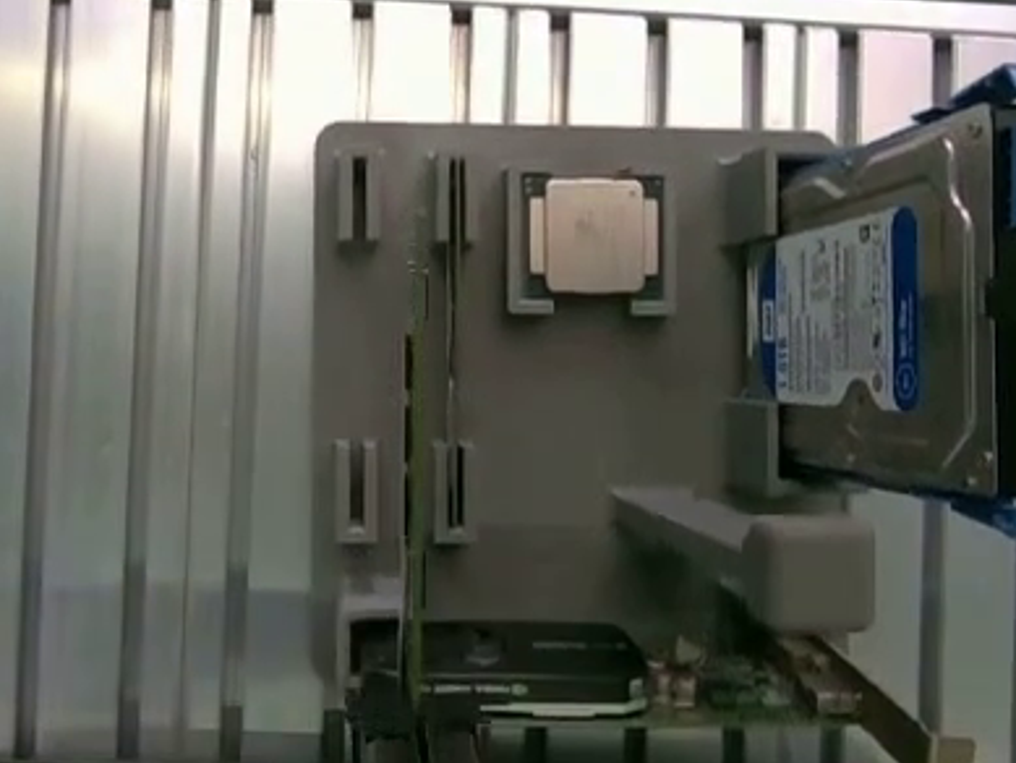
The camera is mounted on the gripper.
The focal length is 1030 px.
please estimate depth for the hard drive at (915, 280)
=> 285 millimeters.
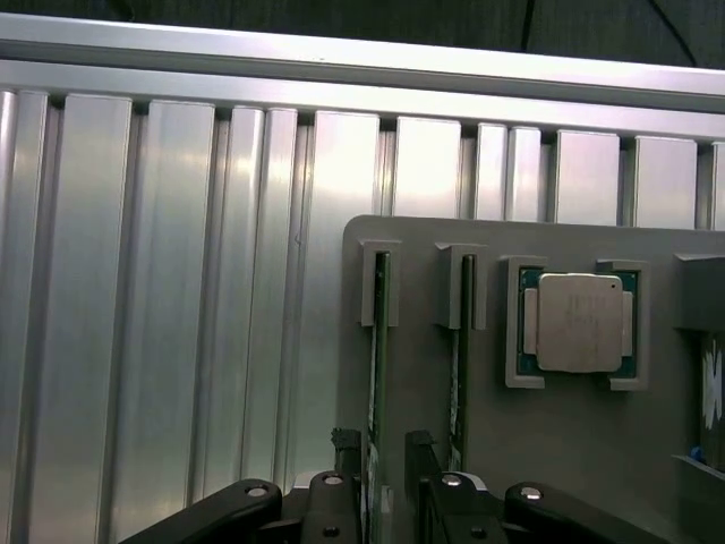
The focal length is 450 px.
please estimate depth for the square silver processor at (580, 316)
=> 193 millimeters.
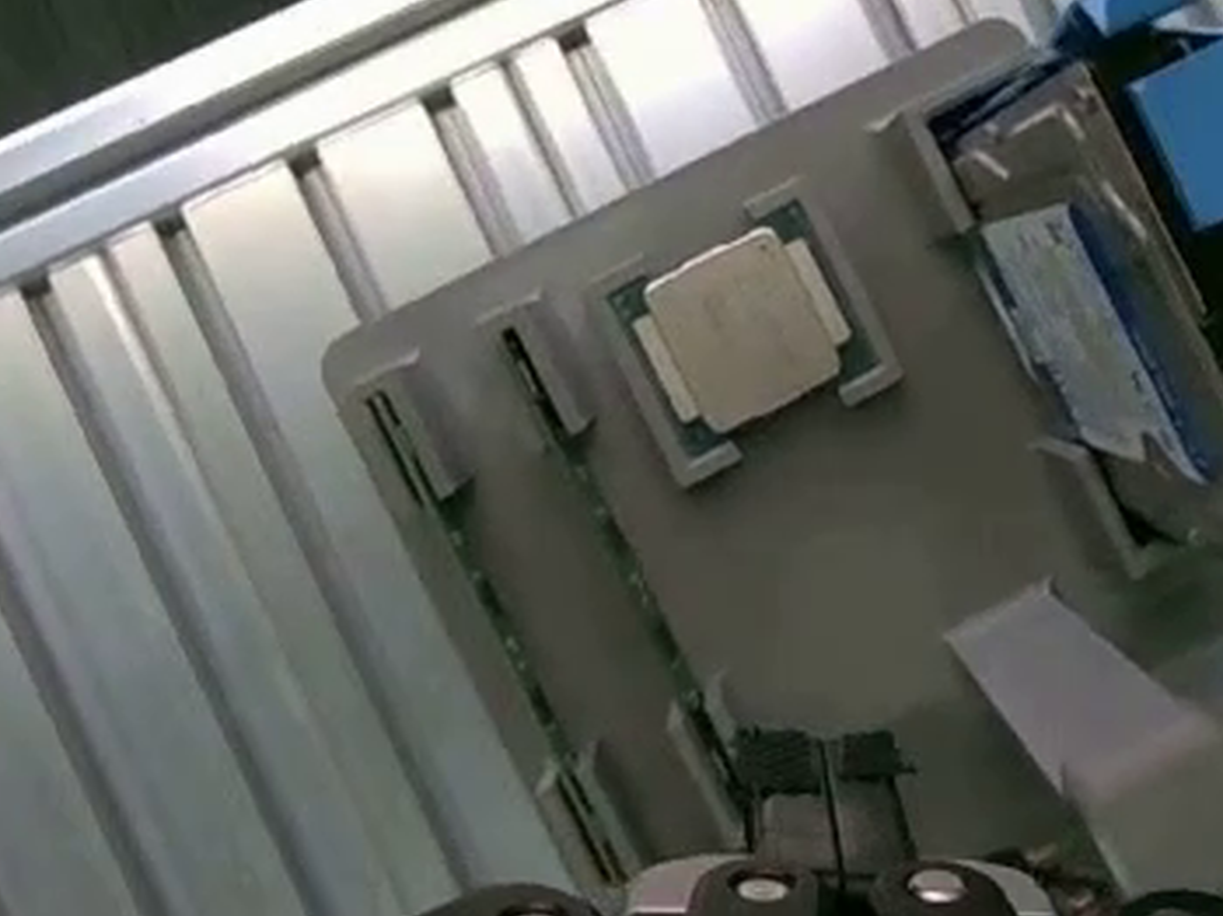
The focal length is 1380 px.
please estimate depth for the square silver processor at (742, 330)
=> 351 millimeters.
